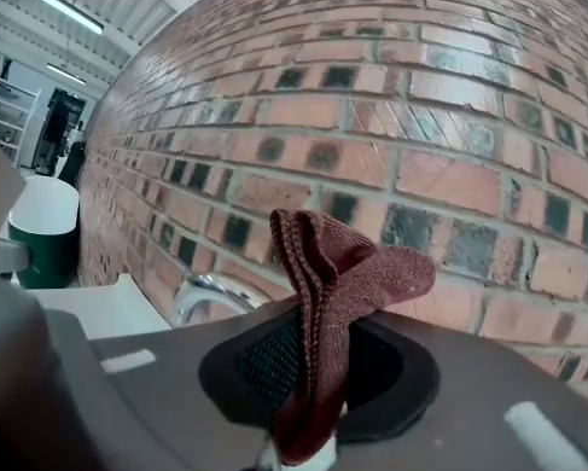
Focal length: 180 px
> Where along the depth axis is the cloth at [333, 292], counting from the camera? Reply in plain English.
8.9 centimetres, roughly.
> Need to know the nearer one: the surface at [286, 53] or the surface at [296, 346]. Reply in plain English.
The surface at [296, 346] is in front.
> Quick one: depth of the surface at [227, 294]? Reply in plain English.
Somewhere near 14.4 centimetres.
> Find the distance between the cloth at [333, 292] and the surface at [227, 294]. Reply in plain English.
Around 9.3 centimetres, point to point.
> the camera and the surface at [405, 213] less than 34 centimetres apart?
Yes.
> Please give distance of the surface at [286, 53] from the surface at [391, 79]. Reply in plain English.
The distance is about 19.3 centimetres.
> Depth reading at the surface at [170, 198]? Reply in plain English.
It's roughly 32.5 centimetres from the lens.
